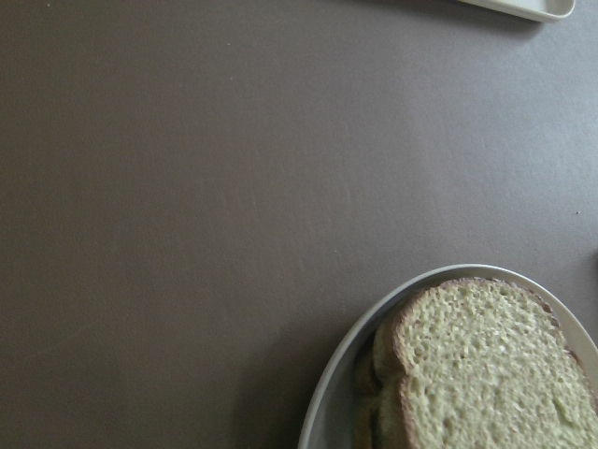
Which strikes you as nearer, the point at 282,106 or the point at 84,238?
the point at 84,238

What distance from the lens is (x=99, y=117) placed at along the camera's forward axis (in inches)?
7.29

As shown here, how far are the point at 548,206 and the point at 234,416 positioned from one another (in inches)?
9.52

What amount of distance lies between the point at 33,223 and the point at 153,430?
0.306ft

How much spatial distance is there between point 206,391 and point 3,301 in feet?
0.275

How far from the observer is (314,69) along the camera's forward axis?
0.772 feet

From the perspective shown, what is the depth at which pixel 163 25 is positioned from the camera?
0.205 meters

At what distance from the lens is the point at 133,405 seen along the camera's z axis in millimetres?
169

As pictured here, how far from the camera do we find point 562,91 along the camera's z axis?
1.063 ft

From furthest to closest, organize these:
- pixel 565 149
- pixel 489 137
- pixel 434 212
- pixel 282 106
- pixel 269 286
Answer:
pixel 565 149
pixel 489 137
pixel 434 212
pixel 282 106
pixel 269 286

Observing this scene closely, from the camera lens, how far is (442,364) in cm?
17.6

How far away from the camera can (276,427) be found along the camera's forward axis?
0.622ft

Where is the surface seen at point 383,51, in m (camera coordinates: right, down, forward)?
(0.050, -0.104, 0.258)

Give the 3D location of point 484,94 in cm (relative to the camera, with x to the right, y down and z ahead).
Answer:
(12.2, -8.7, 28.7)

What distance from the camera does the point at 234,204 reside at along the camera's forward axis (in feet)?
0.663

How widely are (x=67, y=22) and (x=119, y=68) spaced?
2.8 centimetres

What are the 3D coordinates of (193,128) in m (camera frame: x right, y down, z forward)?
(-0.049, -0.046, 0.201)

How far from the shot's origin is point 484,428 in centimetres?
17.2

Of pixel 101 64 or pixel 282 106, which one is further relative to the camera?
pixel 282 106

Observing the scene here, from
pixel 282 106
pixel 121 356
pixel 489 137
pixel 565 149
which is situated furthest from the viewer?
pixel 565 149

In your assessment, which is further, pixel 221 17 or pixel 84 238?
pixel 221 17

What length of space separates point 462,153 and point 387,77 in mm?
66

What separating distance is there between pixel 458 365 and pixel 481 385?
0.043 ft
